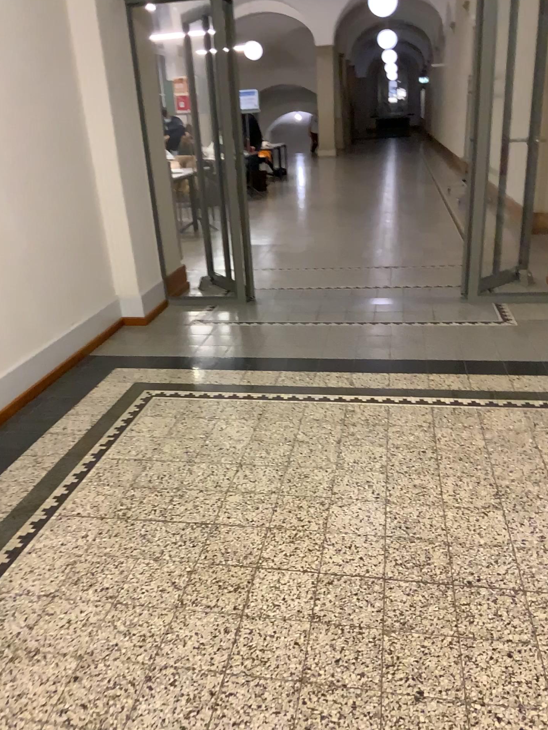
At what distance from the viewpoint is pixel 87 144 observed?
3985 millimetres

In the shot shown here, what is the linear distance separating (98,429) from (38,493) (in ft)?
1.72

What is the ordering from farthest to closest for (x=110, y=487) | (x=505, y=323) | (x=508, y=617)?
1. (x=505, y=323)
2. (x=110, y=487)
3. (x=508, y=617)

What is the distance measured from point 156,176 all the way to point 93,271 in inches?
41.9

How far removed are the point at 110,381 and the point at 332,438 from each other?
1405 mm

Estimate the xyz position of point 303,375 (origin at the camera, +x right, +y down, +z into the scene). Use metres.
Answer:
(0.16, 0.06, 3.37)

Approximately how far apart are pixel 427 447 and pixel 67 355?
88.9 inches

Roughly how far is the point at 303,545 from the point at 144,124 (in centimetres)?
356

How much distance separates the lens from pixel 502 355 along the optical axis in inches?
137

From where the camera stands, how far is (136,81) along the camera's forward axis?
4.35 m

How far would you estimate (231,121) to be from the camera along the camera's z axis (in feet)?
14.5

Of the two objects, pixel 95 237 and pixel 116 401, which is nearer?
pixel 116 401

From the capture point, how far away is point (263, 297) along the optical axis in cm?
470

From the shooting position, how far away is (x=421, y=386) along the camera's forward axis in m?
3.16

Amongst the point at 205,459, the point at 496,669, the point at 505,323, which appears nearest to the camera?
the point at 496,669

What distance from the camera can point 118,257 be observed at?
168 inches

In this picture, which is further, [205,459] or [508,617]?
[205,459]

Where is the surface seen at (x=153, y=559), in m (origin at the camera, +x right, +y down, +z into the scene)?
(-0.40, 0.64, 2.03)

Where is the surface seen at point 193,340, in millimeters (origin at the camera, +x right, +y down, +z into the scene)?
(-522, -158, 3991)

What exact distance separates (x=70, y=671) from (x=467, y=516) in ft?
4.42

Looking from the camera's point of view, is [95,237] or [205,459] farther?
[95,237]

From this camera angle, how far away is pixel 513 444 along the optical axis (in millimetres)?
2568

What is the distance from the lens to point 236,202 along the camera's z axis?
453 centimetres
